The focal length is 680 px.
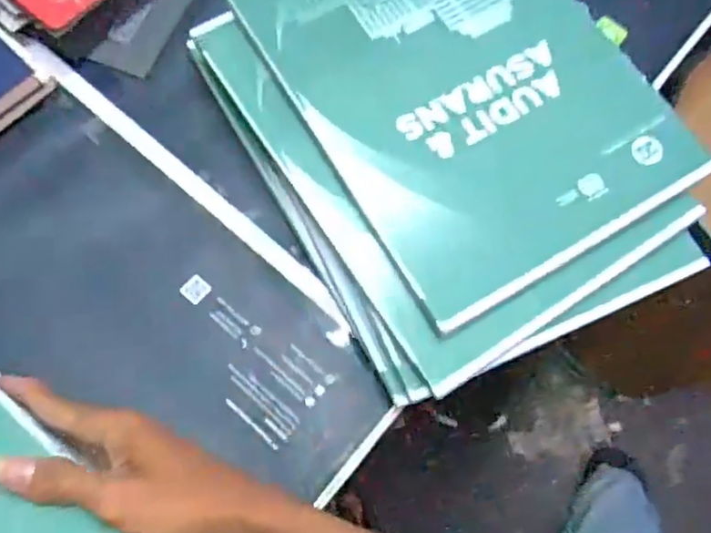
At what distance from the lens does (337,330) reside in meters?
0.463

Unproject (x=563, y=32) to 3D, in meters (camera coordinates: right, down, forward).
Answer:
(0.148, -0.167, 0.471)

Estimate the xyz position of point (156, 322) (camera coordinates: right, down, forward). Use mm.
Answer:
(-140, 39, 478)

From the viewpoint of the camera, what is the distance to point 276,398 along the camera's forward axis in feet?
1.491

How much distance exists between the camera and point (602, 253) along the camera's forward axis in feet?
1.415

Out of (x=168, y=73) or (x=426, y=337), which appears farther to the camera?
(x=168, y=73)

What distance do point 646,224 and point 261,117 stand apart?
0.877 feet

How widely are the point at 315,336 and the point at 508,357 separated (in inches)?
5.09

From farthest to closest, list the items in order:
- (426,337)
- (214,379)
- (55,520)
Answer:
(214,379) → (426,337) → (55,520)

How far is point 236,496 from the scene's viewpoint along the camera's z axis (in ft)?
1.189

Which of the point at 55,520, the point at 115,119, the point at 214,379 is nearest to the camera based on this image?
the point at 55,520

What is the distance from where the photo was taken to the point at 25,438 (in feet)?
1.246

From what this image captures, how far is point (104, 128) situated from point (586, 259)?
36.7 centimetres

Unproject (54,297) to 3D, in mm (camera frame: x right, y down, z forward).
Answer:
(-216, 21, 484)

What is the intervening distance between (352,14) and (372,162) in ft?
0.396

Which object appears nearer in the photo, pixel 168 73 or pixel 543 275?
pixel 543 275

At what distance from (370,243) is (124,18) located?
0.289 meters

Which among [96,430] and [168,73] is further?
[168,73]

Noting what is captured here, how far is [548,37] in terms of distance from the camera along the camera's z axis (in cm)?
46.8

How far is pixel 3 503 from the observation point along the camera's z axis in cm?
36.8

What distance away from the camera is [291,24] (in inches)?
18.80

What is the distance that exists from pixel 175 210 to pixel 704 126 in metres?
1.092

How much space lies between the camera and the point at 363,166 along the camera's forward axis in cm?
44.5
